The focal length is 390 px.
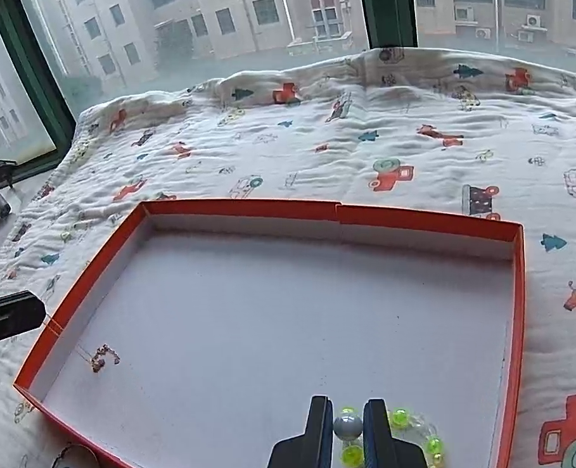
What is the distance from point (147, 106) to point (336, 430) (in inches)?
21.13

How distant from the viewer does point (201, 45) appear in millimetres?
516

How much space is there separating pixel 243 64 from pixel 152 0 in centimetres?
18.2

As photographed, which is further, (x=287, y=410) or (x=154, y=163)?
(x=154, y=163)

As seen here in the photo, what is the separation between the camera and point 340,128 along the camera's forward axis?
1.222 feet

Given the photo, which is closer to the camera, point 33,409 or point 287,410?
point 287,410

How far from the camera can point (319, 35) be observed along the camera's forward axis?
1.516 feet

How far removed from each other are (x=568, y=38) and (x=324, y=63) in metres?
0.307

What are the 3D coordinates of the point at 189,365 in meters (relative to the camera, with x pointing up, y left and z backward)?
(-0.077, 0.062, -0.222)

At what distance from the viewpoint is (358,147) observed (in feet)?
1.156

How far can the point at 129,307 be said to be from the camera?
0.279 metres

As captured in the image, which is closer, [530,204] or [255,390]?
[255,390]

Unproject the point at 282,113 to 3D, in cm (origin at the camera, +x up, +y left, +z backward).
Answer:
(14.5, 1.0, -45.2)

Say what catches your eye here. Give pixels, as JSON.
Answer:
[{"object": "bead bracelet", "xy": [432, 444]}]

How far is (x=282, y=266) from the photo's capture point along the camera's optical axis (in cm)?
26.2

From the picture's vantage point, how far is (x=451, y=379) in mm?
169

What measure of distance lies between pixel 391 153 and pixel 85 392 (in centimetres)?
30.9

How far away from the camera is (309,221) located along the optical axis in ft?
0.884
